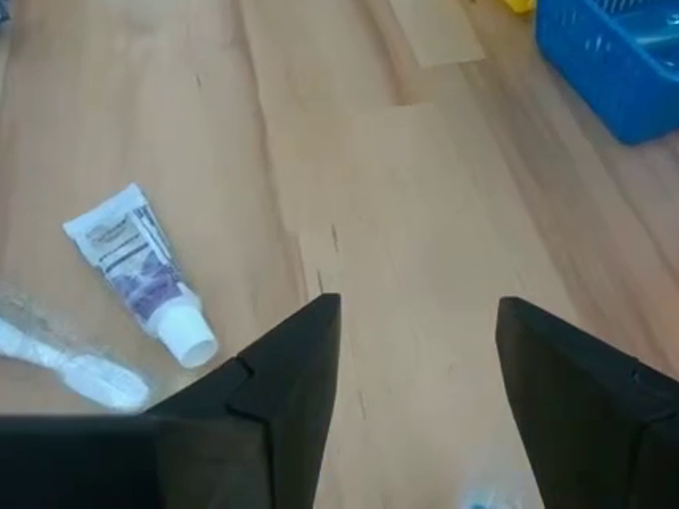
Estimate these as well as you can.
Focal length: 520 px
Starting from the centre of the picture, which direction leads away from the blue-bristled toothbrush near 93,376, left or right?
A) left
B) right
B
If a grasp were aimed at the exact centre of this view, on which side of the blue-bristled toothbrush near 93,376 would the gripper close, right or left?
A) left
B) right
B
